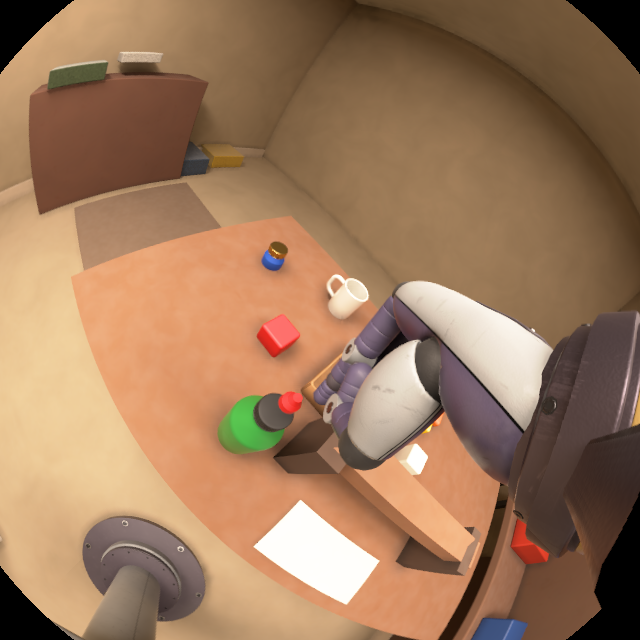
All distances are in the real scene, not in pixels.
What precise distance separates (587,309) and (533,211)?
41.87 inches

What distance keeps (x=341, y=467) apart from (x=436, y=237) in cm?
229.5

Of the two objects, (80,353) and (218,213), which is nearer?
(80,353)

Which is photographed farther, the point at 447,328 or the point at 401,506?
the point at 401,506

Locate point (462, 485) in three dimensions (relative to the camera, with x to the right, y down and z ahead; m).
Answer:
(0.429, 0.498, 0.524)

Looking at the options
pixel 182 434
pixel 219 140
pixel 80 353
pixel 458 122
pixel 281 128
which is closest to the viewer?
pixel 182 434

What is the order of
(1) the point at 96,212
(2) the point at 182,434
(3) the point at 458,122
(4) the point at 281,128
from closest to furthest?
(2) the point at 182,434
(1) the point at 96,212
(3) the point at 458,122
(4) the point at 281,128

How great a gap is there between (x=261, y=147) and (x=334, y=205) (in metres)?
1.42

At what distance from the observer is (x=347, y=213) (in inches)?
98.31

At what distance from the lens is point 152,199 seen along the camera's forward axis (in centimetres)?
143.8

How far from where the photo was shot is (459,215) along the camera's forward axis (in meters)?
1.81

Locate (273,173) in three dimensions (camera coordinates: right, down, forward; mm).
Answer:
(-580, -1826, 2619)

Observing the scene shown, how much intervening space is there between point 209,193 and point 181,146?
531 millimetres

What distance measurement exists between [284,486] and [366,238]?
2508 millimetres

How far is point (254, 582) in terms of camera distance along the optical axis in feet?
1.96

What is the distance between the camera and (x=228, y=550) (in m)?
0.66

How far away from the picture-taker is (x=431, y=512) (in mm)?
268

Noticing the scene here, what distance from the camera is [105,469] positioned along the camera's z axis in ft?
1.93

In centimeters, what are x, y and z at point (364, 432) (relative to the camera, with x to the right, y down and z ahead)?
(1.7, 4.4, 8.7)

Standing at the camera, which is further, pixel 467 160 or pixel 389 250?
pixel 389 250

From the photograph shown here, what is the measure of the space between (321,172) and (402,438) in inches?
115.56

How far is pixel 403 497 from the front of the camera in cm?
26.6

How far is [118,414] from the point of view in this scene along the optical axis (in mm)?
751
